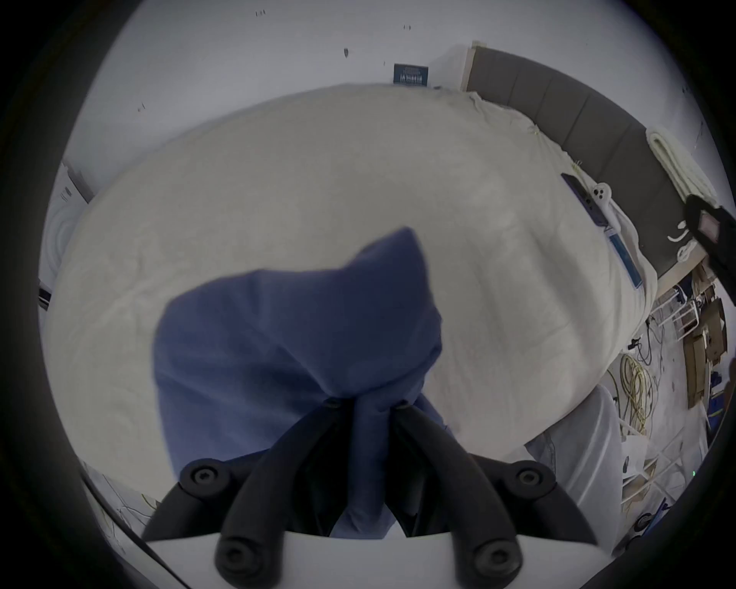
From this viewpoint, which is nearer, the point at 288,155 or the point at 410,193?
the point at 410,193

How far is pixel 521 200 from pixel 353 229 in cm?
28.7

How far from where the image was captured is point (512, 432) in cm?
15.0

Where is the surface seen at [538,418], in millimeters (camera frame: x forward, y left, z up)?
(154, -174, -126)

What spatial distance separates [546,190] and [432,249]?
1.093 ft

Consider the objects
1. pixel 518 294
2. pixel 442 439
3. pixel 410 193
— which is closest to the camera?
pixel 442 439

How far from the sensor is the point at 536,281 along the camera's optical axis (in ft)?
0.716

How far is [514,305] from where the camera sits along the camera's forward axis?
0.668ft

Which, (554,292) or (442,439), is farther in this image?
(554,292)

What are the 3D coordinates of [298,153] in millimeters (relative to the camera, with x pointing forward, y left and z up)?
(309, 121, 243)

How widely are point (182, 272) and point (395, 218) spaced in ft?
0.892

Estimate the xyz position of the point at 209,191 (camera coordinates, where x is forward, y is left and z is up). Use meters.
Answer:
(0.269, 0.262, 0.171)

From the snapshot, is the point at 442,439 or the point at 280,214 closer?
the point at 442,439

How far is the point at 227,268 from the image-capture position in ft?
0.680

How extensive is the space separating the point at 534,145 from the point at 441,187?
1.505 ft

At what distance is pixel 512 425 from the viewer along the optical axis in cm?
15.3

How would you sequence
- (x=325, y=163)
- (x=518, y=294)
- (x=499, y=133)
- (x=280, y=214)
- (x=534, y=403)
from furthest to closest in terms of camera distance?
(x=499, y=133), (x=325, y=163), (x=280, y=214), (x=518, y=294), (x=534, y=403)

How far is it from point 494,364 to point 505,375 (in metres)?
0.017

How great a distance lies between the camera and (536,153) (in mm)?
371

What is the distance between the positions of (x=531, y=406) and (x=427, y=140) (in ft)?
1.490

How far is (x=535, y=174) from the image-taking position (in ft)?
1.061

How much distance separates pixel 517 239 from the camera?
0.245 meters

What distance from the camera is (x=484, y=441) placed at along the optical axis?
148 mm
